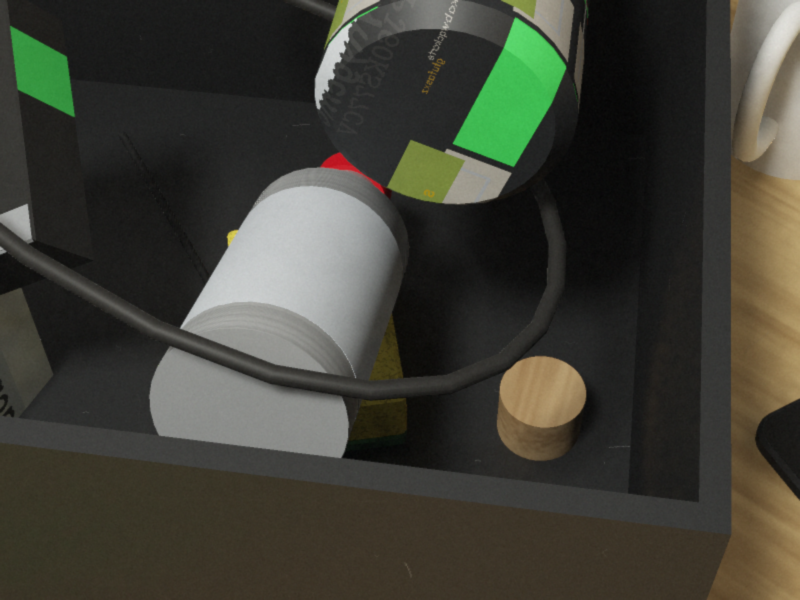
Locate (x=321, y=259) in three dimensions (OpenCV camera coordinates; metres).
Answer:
(-0.024, -0.012, 0.415)

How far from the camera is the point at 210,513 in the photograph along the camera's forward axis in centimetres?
32.6

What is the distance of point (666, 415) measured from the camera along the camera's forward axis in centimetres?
39.1

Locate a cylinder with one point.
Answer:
(540, 408)

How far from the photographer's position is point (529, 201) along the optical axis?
1.915 feet

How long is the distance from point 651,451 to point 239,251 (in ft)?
0.471

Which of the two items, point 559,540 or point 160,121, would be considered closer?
point 559,540

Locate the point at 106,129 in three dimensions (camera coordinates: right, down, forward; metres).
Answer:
(-0.133, -0.078, 0.614)

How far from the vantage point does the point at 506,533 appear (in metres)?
0.312

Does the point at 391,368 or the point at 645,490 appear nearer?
the point at 645,490

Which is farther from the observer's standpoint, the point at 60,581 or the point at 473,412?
the point at 473,412

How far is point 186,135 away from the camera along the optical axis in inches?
24.05

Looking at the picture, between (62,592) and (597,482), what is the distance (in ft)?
0.678

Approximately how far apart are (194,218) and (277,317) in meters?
0.209

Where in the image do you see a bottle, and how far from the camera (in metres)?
(290,312), 0.386 metres

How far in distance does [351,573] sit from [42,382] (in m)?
0.226

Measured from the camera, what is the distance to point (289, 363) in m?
0.377

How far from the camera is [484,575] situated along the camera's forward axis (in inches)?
12.99

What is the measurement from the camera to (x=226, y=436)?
394mm
